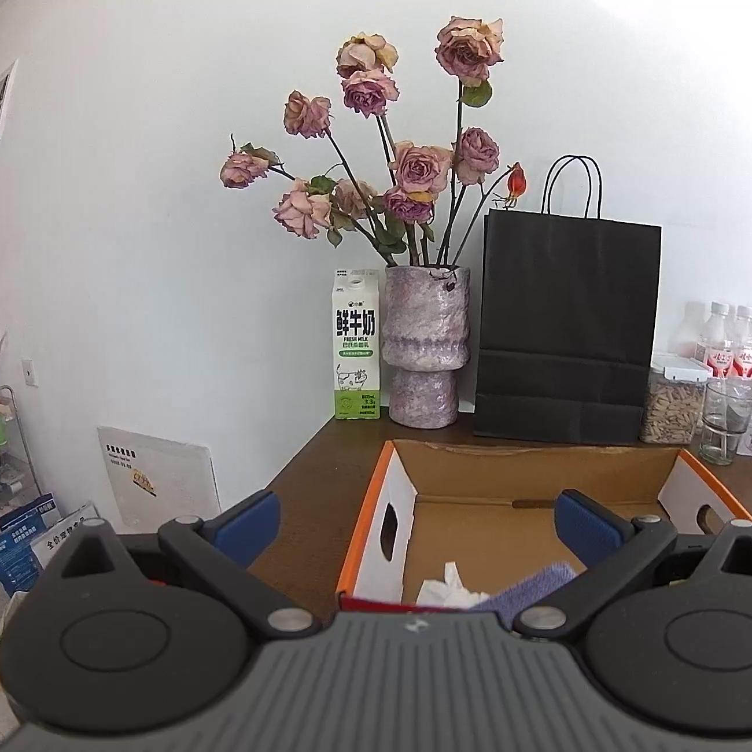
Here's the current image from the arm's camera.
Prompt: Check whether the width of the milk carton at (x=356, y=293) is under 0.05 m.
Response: no

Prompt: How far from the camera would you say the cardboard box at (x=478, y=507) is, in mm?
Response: That's 448 mm.

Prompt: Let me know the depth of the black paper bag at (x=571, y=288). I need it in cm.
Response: About 57.0 cm.

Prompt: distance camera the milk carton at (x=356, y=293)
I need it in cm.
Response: The depth is 63.7 cm.

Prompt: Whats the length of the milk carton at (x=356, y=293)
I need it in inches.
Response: Maybe 9.2 in.

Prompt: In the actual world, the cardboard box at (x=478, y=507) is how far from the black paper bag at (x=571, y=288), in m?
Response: 0.330 m

